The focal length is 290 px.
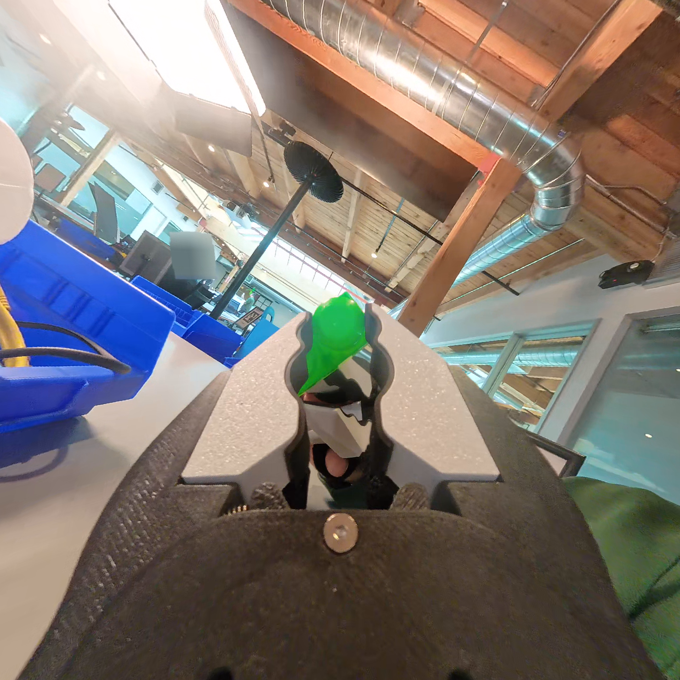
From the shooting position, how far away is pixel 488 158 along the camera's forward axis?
205.6cm

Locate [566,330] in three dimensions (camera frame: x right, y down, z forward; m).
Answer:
(1.984, -0.085, 2.503)

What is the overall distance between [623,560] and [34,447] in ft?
1.495

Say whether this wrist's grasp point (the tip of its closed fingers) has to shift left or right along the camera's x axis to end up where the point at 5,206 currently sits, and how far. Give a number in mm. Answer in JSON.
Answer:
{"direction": "left", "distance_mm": 194}

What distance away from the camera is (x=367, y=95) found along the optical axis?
7.035ft

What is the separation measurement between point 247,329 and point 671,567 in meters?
3.101

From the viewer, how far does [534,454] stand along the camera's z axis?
6.8 centimetres

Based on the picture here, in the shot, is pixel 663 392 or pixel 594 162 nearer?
pixel 663 392

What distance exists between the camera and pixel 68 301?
23.6cm

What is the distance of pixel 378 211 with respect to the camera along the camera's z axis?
4502 mm

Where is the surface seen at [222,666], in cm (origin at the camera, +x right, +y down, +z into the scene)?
(-1.6, 4.3, 3.8)

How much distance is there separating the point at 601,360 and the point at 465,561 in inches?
103.54

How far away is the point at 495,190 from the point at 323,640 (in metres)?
2.436

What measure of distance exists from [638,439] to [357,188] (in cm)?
343.1

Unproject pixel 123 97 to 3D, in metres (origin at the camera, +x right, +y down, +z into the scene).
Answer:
(-3.711, -4.167, 4.897)

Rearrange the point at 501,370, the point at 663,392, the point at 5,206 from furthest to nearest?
1. the point at 501,370
2. the point at 663,392
3. the point at 5,206

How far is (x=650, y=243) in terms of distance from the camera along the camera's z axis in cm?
201.2

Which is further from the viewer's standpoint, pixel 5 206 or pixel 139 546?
pixel 5 206

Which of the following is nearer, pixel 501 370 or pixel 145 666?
pixel 145 666

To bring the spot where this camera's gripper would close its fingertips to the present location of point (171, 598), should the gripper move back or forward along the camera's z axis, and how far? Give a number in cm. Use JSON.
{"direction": "back", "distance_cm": 10.9}

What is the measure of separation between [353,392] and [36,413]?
190 millimetres

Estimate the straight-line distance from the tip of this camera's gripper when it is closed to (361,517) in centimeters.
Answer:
11.1

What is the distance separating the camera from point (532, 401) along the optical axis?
412.4 centimetres

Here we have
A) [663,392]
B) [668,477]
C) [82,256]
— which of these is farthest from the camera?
[663,392]

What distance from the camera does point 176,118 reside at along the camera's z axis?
2.137 ft

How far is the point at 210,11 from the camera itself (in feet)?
1.302

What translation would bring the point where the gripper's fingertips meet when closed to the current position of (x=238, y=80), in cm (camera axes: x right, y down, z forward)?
(-16.2, -39.8, 30.3)
